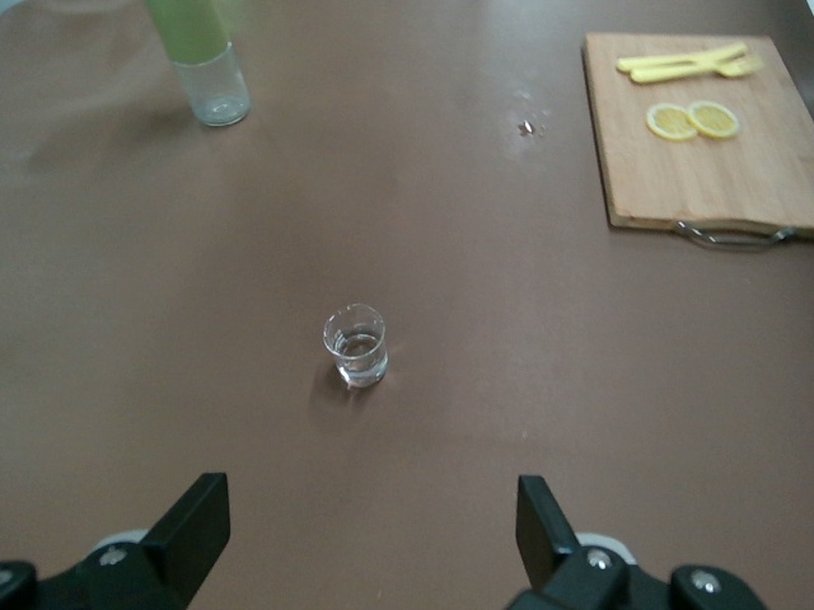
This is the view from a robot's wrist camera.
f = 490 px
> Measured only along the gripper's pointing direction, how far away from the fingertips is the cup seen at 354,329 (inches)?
11.4 inches
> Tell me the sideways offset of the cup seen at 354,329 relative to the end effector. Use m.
0.038 metres to the left
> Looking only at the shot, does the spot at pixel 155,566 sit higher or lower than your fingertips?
lower
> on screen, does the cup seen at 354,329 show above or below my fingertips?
above
